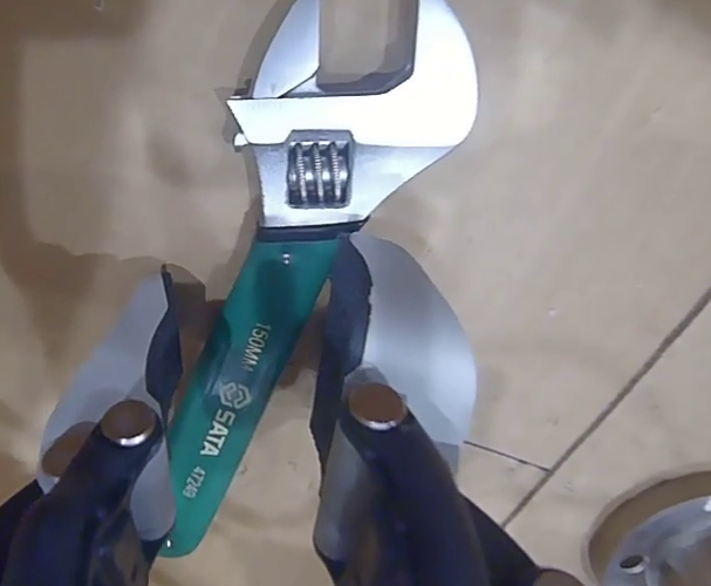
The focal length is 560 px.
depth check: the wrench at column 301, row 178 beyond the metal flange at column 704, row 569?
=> no
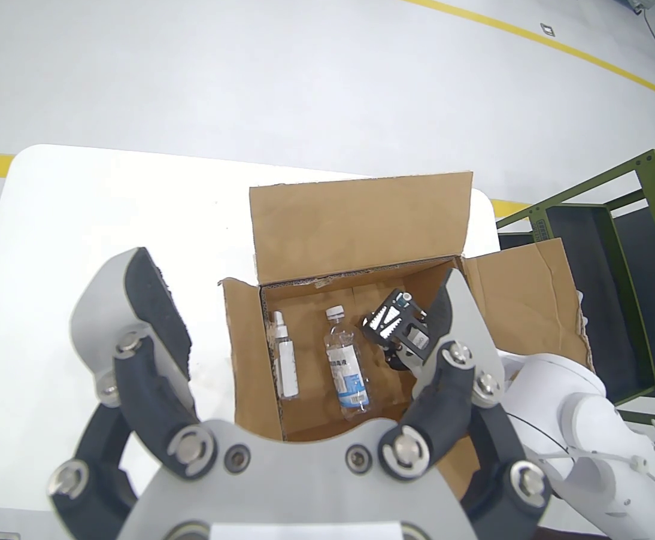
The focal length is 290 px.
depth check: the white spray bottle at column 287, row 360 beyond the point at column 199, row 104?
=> no
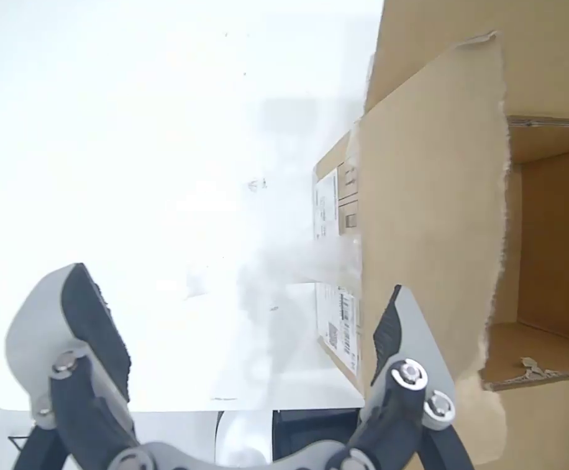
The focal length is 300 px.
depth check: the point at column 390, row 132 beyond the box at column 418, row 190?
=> yes
